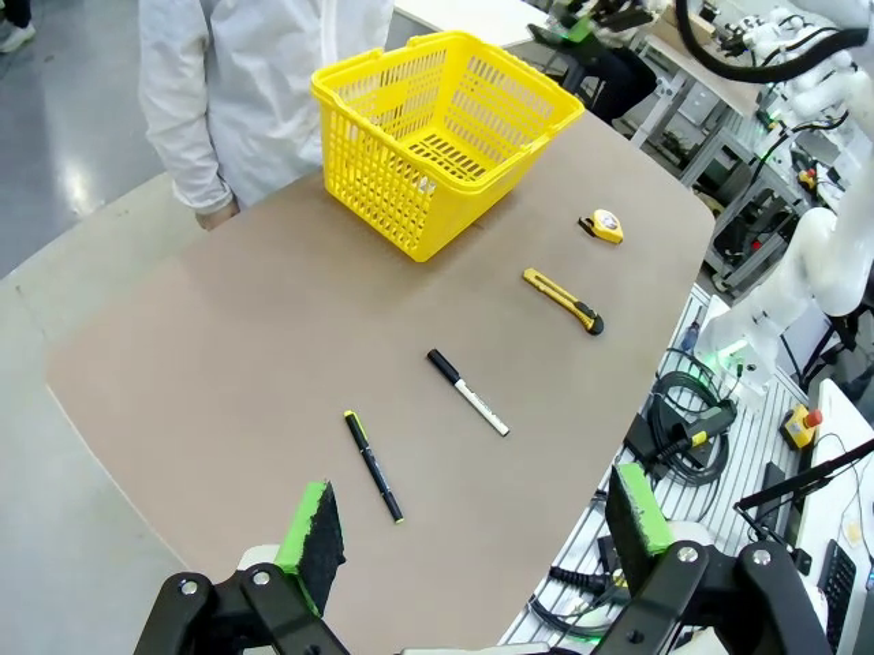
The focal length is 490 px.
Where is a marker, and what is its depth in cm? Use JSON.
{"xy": [439, 360], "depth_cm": 60.3}
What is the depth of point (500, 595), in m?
0.49
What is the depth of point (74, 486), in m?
1.14
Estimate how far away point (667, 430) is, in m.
0.84
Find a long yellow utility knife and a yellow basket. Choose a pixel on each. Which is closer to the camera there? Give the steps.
Long yellow utility knife: at (538, 280), depth ≈ 72.7 cm
Yellow basket: at (434, 123), depth ≈ 82.7 cm
Depths: 72.7 < 82.7
Answer: long yellow utility knife
